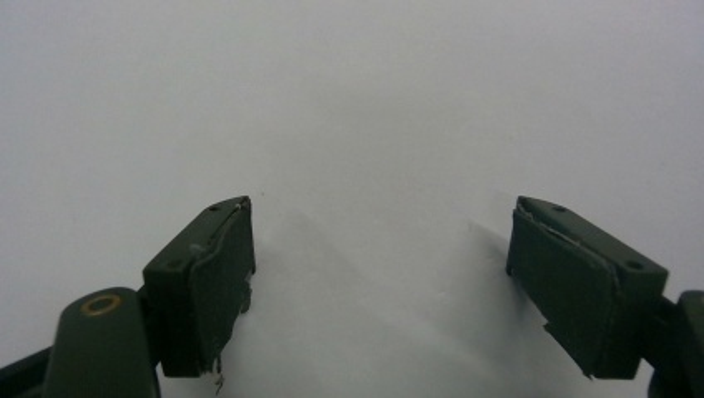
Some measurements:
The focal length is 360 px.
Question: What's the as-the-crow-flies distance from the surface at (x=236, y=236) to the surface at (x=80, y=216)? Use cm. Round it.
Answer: 7

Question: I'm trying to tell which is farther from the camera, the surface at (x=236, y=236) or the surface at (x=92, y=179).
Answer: surface at (x=92, y=179)

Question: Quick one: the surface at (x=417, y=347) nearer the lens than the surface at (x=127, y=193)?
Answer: yes

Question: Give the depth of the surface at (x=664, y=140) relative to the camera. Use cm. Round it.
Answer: 13

